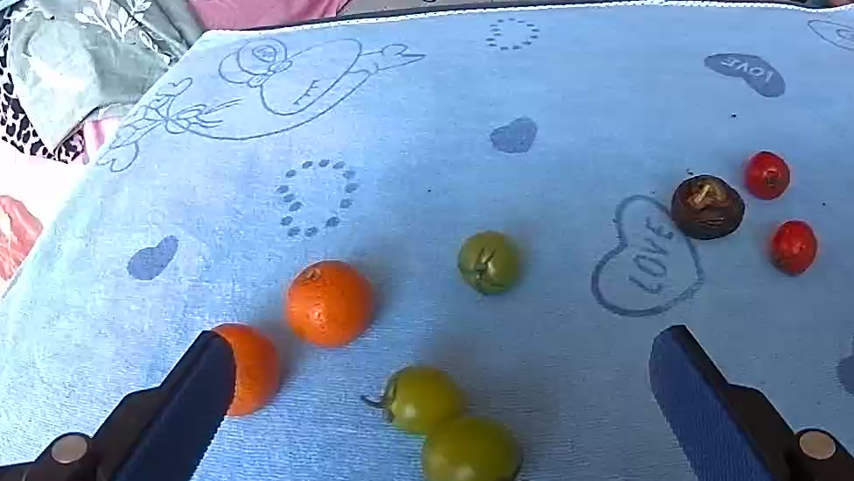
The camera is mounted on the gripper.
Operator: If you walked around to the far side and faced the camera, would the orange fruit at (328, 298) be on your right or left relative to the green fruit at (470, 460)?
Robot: right
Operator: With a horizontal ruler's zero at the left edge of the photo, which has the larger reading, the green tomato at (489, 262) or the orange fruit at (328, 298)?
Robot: the green tomato
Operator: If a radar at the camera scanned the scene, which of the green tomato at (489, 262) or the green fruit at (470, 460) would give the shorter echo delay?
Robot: the green fruit
